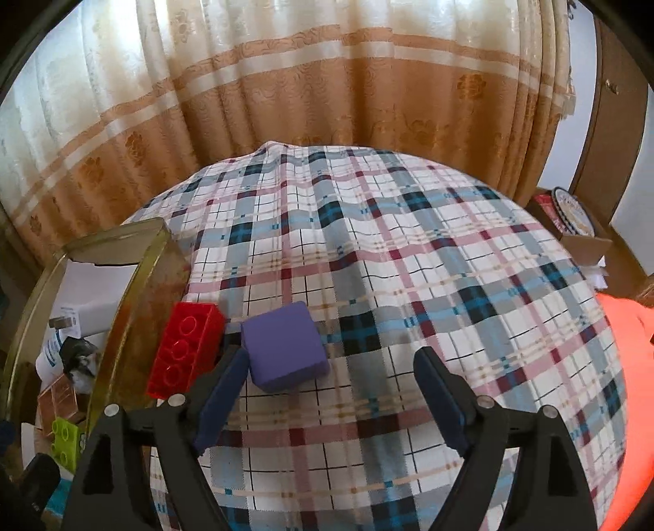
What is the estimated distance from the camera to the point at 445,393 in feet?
0.249

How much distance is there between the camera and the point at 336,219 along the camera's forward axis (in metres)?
0.200

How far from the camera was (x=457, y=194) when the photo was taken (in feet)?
0.670

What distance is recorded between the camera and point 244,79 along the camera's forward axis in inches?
12.34

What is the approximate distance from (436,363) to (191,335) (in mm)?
127

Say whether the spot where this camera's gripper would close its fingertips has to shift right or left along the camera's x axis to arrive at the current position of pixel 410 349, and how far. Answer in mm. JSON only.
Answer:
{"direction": "right", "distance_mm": 43}

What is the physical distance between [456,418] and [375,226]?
0.156m

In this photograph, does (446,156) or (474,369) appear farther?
(446,156)

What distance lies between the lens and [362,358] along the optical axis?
13.2cm

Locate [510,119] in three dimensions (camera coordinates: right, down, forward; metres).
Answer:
(0.425, -0.382, 0.379)

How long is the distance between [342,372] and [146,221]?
0.184 metres

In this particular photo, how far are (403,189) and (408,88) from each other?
15.70 inches

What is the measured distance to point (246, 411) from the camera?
0.385 ft

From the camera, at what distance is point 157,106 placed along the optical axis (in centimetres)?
32.2

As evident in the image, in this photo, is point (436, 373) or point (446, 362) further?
point (446, 362)

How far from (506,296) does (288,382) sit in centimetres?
14.6

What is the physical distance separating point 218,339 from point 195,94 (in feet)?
1.530

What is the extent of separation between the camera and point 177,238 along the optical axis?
210 millimetres

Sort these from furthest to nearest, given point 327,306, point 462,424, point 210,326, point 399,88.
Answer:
point 399,88
point 327,306
point 210,326
point 462,424

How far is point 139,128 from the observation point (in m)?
0.345

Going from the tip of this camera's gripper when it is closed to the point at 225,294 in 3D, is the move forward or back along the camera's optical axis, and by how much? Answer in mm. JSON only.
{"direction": "forward", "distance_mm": 40}

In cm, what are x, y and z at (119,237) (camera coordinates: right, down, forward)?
(-19.1, -4.0, 16.7)

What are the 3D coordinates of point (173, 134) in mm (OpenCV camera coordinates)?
(-313, -295, 367)

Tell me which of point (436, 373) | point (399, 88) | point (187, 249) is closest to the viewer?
point (436, 373)

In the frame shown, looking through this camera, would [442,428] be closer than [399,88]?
Yes

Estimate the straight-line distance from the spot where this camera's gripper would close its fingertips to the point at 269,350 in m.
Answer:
0.033

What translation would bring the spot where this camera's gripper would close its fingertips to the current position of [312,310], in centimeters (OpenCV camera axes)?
(-1.2, -1.9, 2.5)
